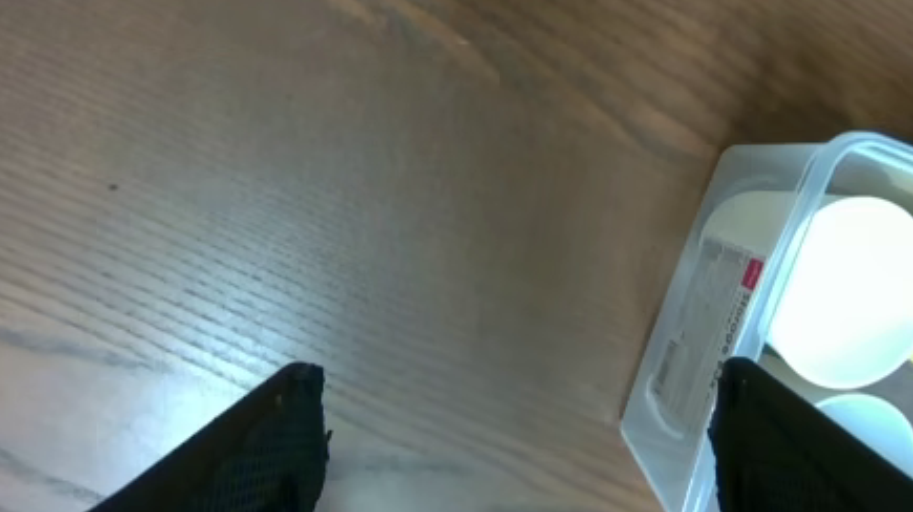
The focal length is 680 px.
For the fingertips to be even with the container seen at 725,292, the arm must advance 16 cm.
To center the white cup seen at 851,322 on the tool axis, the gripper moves 14 cm to the right and 11 cm down.
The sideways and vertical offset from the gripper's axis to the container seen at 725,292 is 9 cm to the right and 11 cm down.
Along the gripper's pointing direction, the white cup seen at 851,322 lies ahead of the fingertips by 15 cm.
